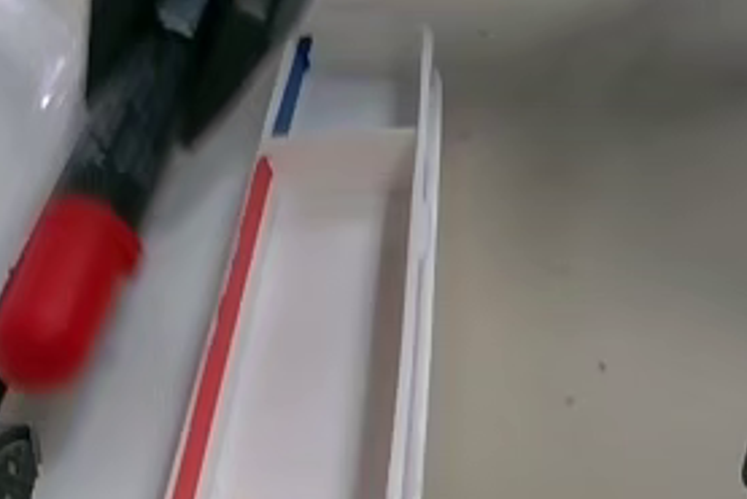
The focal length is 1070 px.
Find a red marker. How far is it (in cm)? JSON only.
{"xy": [84, 246], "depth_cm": 19.8}
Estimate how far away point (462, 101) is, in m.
0.274
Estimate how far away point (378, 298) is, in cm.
22.6
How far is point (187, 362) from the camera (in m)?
0.217
